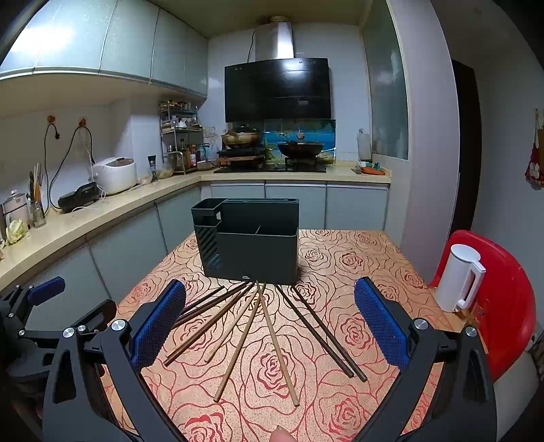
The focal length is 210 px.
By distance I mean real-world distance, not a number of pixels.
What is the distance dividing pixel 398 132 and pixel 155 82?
1.481 metres

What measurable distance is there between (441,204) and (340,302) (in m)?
0.872

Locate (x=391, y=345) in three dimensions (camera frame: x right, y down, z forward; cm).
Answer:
(4.9, 5.0, 6.4)

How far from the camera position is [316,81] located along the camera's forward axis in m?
1.294

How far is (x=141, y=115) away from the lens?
1106mm

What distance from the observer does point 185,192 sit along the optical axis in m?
1.168

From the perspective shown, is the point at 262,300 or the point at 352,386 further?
the point at 262,300

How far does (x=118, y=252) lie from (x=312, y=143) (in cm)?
125.2

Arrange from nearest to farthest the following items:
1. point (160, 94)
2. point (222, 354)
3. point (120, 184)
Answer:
point (222, 354) < point (120, 184) < point (160, 94)

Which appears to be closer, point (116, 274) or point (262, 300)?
point (262, 300)

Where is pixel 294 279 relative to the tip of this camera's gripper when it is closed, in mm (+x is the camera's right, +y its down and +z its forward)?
(49, 78, 286)

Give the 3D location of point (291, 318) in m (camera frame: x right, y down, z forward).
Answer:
(0.037, 0.162, 0.330)

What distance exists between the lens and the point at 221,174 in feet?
4.172

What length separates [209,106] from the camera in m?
1.633

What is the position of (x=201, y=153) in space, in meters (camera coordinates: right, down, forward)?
(-0.580, -0.585, 1.620)

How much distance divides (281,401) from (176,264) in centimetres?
42.1

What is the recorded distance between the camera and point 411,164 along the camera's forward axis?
0.767 metres

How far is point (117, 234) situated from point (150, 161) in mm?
713

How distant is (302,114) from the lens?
1.424 metres

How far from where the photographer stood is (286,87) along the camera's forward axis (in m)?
1.358

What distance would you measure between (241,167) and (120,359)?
1453mm

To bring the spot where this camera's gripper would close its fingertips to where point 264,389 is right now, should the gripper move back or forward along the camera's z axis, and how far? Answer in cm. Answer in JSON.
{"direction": "forward", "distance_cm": 7.6}

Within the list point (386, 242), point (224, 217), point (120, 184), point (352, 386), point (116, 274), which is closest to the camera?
point (352, 386)

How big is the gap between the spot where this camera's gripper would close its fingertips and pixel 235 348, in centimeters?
21.5

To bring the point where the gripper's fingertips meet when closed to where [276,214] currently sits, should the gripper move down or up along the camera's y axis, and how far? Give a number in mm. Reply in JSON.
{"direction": "up", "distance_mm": 54}

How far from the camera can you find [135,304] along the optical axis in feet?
1.138

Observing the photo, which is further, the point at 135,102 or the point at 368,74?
the point at 368,74
